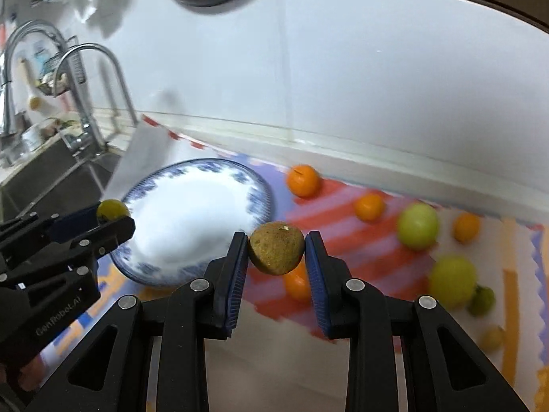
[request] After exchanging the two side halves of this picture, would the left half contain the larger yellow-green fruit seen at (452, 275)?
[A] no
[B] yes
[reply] B
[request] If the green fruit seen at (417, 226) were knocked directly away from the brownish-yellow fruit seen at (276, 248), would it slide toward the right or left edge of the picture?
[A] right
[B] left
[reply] A
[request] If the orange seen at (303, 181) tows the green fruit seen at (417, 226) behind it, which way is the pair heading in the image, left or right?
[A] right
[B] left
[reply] B
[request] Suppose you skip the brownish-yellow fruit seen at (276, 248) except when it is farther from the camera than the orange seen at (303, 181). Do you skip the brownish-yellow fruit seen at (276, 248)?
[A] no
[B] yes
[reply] B
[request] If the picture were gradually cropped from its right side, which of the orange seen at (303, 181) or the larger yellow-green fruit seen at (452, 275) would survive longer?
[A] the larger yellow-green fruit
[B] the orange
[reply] B
